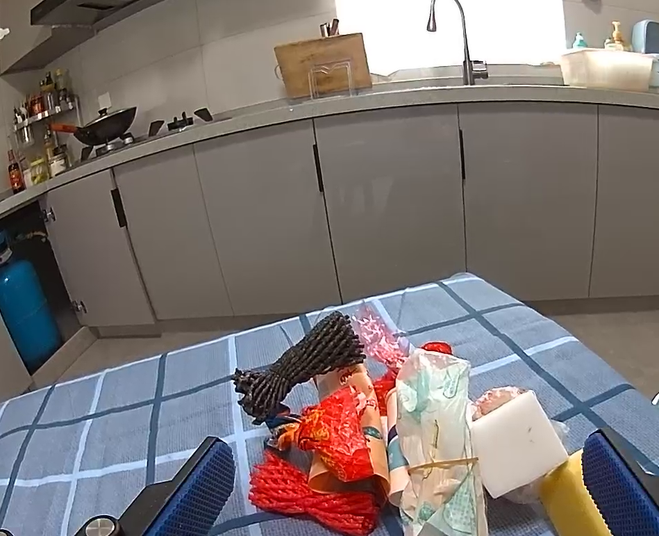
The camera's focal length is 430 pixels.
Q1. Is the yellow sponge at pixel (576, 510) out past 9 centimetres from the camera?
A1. Yep

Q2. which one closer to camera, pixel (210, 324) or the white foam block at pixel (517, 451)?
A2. white foam block at pixel (517, 451)

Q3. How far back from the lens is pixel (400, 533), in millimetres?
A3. 268

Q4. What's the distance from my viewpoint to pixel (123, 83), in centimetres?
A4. 189.5

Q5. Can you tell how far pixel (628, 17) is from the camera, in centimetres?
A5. 125.7

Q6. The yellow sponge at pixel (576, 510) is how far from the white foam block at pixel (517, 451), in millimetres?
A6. 59

